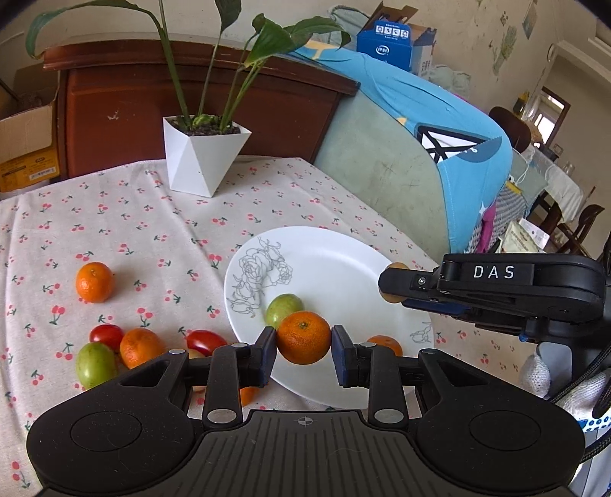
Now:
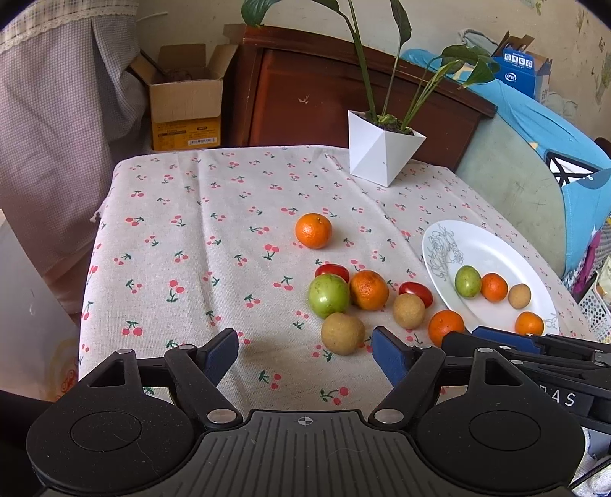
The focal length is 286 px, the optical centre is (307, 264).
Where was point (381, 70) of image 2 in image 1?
[200, 63]
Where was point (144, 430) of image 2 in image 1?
on the gripper
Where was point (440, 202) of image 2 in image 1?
[280, 203]
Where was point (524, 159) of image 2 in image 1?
[391, 137]
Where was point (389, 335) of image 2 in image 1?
hidden
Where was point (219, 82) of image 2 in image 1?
[49, 108]
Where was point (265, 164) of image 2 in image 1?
[77, 198]
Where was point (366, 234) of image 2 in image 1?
[163, 270]
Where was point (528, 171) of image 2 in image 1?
[397, 150]
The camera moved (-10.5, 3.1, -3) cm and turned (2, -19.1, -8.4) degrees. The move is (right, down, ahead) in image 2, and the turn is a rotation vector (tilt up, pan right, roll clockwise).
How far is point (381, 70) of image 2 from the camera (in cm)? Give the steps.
Same point in image 1: (200, 63)
Lens distortion: too large to triangulate
Estimated depth ≈ 32.0 cm
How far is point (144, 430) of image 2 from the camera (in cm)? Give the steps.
Same point in image 1: it moves with the camera, so can't triangulate
Estimated depth ≈ 4.9 cm
